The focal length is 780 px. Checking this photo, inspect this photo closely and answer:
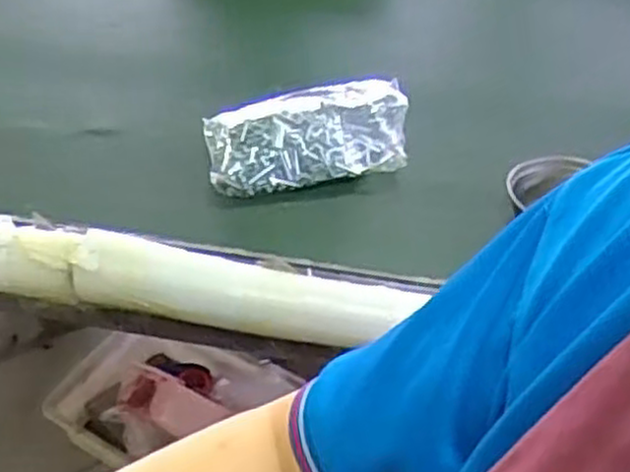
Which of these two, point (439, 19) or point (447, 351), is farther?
point (439, 19)

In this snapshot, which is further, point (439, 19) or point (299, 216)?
point (439, 19)

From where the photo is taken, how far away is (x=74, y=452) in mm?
1808

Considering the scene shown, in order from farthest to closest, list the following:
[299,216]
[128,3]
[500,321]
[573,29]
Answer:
[128,3]
[573,29]
[299,216]
[500,321]

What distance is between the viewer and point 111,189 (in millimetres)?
1145

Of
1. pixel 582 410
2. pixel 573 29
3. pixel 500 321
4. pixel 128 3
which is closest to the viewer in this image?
pixel 582 410

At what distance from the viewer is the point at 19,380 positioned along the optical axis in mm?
1886

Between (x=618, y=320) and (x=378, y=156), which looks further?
(x=378, y=156)

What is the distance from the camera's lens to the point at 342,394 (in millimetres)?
359

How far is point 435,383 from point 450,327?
23 mm

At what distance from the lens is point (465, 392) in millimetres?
298

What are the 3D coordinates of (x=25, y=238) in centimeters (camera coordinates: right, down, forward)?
(-33.1, 0.3, 87.6)

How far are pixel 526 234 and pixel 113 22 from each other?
4.522ft

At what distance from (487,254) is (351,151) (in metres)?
0.726

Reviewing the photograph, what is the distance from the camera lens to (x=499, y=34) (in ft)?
4.539

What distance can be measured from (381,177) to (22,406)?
1227 mm

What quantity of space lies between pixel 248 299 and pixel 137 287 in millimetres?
124

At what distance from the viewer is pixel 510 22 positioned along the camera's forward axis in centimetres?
140.4

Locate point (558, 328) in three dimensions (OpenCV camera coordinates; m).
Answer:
(0.079, 0.030, 0.254)

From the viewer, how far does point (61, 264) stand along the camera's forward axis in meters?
0.853

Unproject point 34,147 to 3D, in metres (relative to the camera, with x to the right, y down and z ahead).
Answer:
(-0.399, -0.127, 1.096)

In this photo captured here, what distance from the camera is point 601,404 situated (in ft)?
0.739

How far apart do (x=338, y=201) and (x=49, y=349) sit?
49.66 inches
